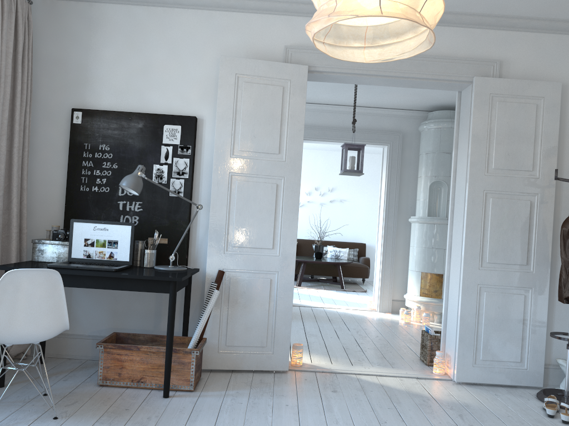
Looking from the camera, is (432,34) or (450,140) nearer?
(432,34)

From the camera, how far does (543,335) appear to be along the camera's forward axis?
3739 millimetres

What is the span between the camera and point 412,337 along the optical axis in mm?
5312

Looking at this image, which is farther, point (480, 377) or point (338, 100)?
point (338, 100)

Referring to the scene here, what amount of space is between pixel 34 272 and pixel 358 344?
10.6ft

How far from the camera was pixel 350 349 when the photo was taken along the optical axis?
4617 mm

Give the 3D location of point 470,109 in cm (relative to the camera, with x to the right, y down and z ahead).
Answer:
(145, -88, 383)

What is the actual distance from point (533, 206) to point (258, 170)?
2114mm

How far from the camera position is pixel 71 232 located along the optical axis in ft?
11.2

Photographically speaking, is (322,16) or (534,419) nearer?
(322,16)

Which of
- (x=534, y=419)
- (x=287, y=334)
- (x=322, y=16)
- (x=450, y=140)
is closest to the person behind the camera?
(x=322, y=16)

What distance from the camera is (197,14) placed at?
381 cm

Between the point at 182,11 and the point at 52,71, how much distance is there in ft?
3.62

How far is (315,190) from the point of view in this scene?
10815 mm

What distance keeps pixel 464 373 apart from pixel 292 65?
2.67 meters

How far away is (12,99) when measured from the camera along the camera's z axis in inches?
139

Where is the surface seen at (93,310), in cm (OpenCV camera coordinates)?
(-148, 69, 380)

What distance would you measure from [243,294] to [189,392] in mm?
800

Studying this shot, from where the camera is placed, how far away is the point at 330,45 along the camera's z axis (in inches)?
53.8

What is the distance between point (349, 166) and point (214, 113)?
186 cm

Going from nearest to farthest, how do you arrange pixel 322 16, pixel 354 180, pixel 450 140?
pixel 322 16
pixel 450 140
pixel 354 180

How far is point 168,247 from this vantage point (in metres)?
3.75

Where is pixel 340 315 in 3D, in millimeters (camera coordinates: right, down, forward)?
(729, 1208, 6366)
